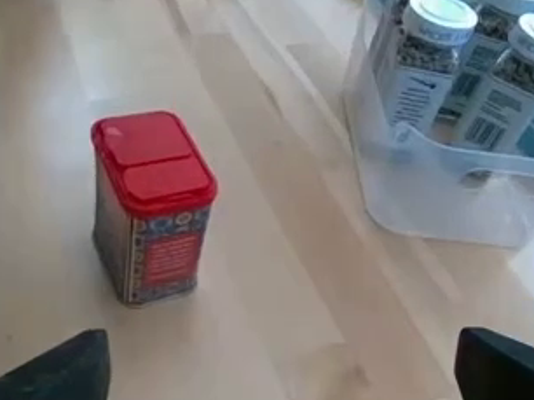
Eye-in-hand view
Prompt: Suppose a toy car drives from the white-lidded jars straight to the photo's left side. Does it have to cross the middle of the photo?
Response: yes

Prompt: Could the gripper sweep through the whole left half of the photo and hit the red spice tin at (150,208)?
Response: yes

